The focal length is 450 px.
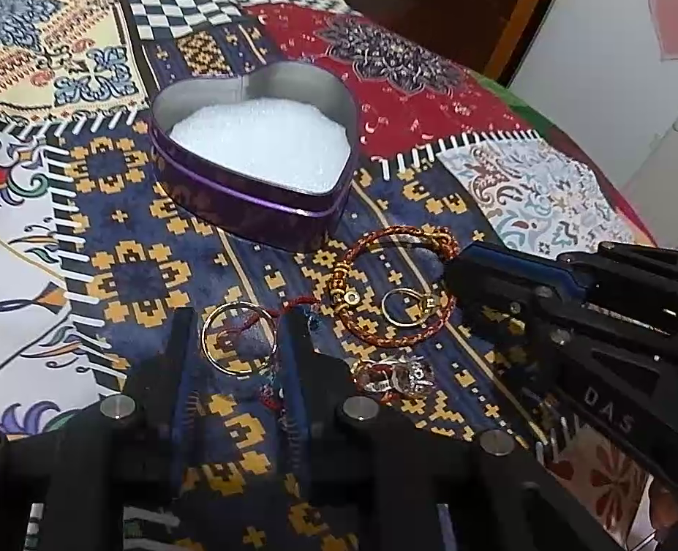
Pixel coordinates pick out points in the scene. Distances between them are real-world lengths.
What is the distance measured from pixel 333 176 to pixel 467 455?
0.127m

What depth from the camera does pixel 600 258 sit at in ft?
0.566

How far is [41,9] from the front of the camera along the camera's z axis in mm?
226

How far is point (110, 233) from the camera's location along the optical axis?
173mm

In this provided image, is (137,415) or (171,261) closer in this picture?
(137,415)

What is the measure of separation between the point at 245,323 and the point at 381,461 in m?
0.107

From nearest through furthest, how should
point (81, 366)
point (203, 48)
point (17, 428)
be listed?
point (17, 428) → point (81, 366) → point (203, 48)

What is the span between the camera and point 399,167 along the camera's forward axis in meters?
0.233

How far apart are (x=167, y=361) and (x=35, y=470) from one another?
0.131ft

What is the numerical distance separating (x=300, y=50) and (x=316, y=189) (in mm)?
162

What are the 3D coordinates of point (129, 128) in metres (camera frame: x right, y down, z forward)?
(-0.111, -0.078, 0.211)

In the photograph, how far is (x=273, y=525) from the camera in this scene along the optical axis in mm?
119

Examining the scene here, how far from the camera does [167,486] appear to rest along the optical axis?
0.218 ft

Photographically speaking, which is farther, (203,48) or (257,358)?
(203,48)

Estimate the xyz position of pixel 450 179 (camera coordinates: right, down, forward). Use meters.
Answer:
(0.061, -0.049, 0.231)

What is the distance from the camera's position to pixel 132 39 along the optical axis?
0.810 feet

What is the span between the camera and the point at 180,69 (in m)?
0.242
